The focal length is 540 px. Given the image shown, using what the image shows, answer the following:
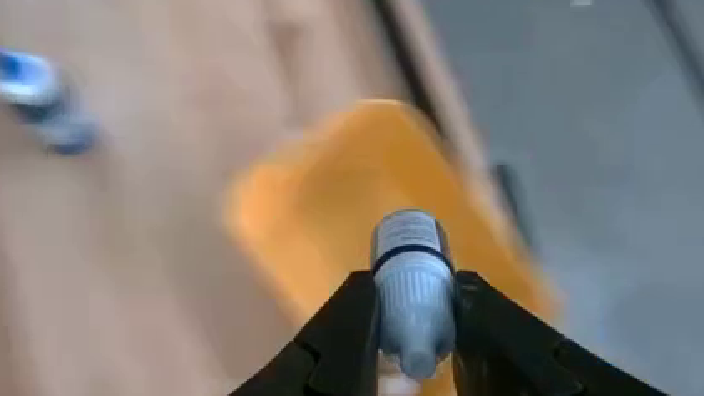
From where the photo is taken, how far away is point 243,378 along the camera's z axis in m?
0.378

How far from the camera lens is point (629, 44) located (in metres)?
1.573

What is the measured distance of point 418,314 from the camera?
0.323 ft

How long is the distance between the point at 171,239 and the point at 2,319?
0.118 meters

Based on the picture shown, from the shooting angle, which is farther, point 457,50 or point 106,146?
point 457,50

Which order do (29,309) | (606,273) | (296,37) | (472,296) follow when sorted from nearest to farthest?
1. (472,296)
2. (29,309)
3. (296,37)
4. (606,273)

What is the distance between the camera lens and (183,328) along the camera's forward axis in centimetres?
38.0

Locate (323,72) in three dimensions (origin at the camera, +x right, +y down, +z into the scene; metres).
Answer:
(-0.023, -0.105, 0.455)

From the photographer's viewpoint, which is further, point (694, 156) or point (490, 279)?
point (694, 156)

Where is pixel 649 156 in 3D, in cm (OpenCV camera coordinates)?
(83.3, -11.7, 148.9)

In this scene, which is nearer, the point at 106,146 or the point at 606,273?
the point at 106,146

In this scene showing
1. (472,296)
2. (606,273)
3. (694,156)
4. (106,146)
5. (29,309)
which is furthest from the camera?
(694,156)

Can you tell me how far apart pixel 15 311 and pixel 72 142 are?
0.120m

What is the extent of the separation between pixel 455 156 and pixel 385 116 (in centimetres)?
9.3

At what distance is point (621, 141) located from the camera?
58.43 inches

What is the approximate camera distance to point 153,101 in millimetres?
421

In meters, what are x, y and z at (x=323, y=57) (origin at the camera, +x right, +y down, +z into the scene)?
(-0.024, -0.118, 0.458)

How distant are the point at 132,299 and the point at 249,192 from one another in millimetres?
118

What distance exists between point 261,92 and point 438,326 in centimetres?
36.8

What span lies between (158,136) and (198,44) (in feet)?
0.279

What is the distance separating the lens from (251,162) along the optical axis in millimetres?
422

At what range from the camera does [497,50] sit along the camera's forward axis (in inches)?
58.53

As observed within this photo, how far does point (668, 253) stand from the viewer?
1.426 m
